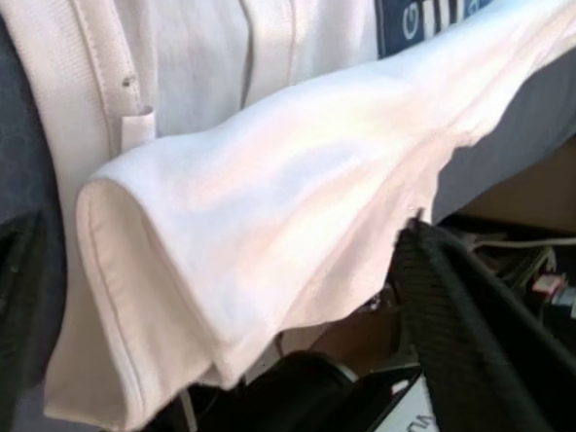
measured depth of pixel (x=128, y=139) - 7 in
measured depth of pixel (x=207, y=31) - 7 in
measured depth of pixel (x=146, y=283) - 6 in
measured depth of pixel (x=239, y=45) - 8 in
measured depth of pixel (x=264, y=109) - 8 in
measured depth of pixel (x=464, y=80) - 13 in
